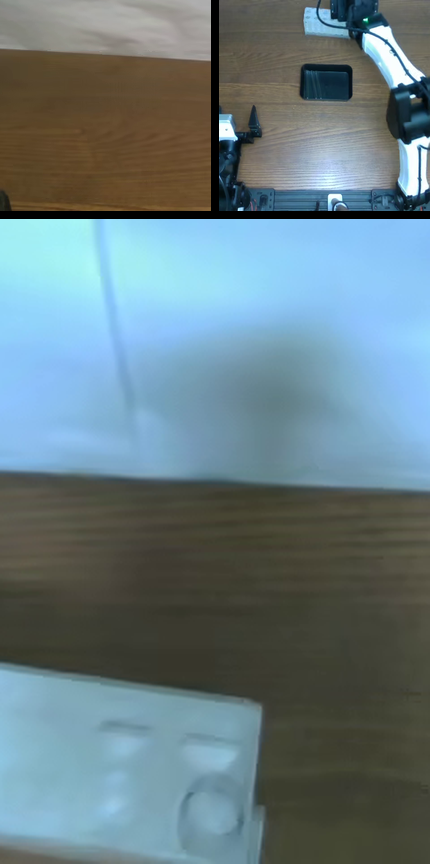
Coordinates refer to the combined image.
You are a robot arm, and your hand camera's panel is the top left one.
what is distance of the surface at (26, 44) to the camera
0.661 m.
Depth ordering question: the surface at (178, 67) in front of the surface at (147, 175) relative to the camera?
No.
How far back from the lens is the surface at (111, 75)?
0.551 m.
